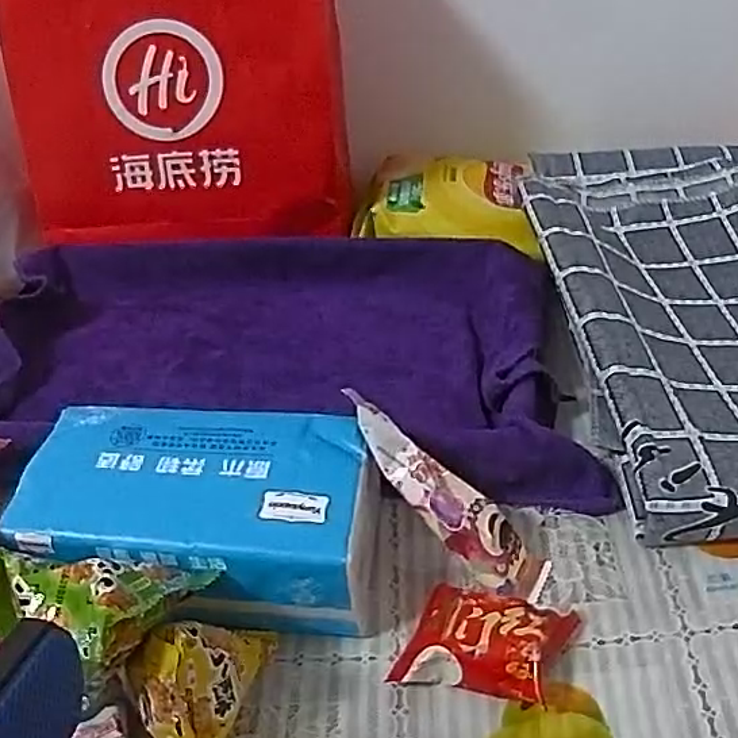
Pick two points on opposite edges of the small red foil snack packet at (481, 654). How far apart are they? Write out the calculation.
Physical span: about 4.0 cm
Endpoints: (474, 690), (494, 593)
Apparent span = sqrt((494 - 474)^2 + (690 - 593)^2) = 99 px
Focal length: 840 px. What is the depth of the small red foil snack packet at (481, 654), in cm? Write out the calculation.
Distance = focal length * physical span / apparent span = 840 * 4.0 / 99 = 33.9 cm
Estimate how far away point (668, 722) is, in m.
0.303
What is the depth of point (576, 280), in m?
0.465
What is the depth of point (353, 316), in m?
0.533
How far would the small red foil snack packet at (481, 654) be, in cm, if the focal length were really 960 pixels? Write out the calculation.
Distance = focal length * physical span / apparent span = 960 * 4.0 / 99 = 38.8 cm
